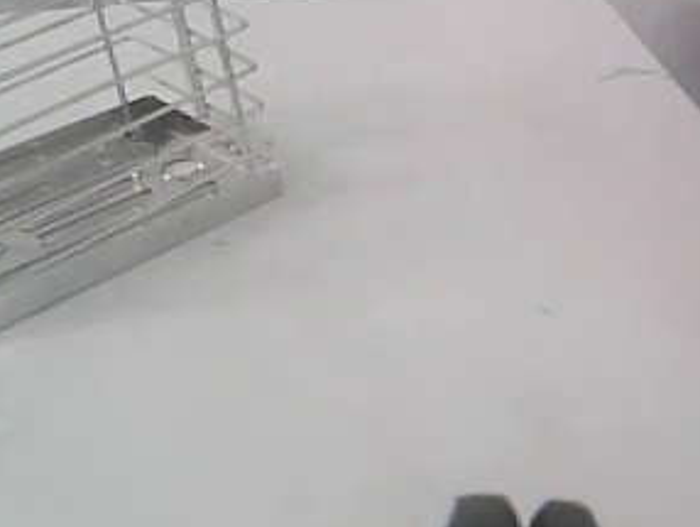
**Question:** How far away does point <79, 339> sit from the point where this was shot? [centimeters]
**Answer:** 49 cm

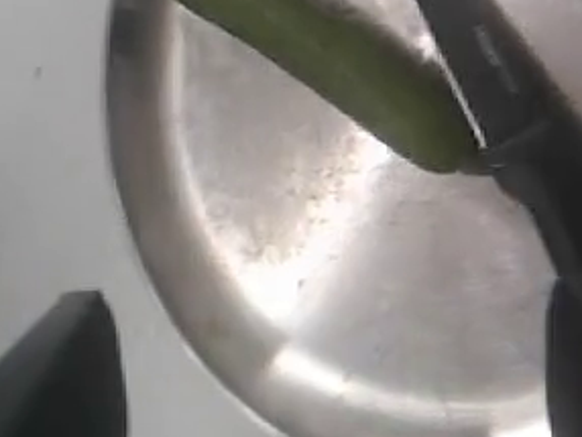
**Question:** How far away does point <74, 393> sit from the point where this was shot? [centimeters]
**Answer:** 10 cm

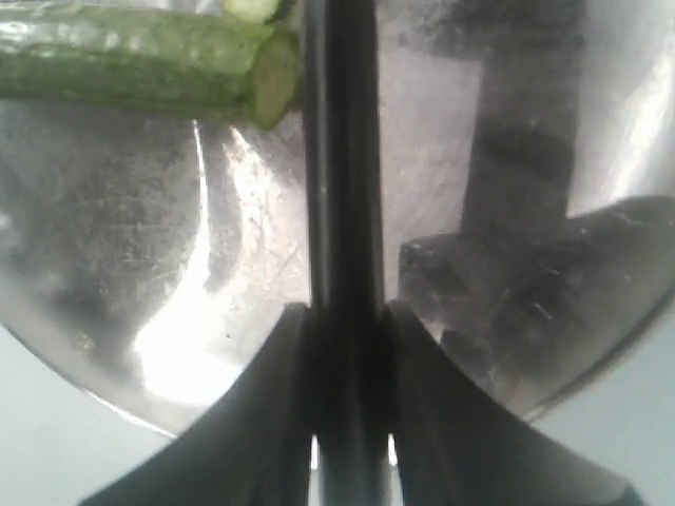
**Question:** How far away does point <436, 433> sit from the point where this was shot? [centimeters]
**Answer:** 7 cm

